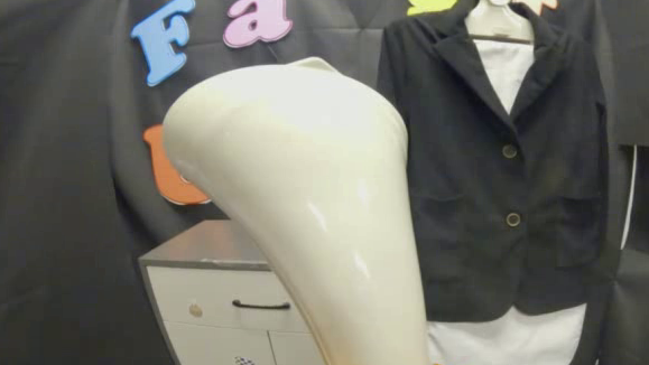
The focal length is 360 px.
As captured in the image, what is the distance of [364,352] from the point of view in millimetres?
99

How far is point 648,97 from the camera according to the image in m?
0.540

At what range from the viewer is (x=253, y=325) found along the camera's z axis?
0.822 meters

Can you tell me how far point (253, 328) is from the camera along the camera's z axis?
0.824 meters

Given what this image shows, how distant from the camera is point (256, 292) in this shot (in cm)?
81.1

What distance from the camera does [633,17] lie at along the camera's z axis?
526mm

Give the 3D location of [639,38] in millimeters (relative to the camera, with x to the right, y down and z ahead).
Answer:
(690, -435, 528)

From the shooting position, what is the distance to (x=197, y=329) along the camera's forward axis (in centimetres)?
85.9

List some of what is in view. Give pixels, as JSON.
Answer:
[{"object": "cream-white garment steamer", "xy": [317, 224]}, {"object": "white shirt", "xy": [504, 344]}, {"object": "black jacket", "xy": [508, 178]}]

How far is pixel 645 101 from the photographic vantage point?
55.3 centimetres
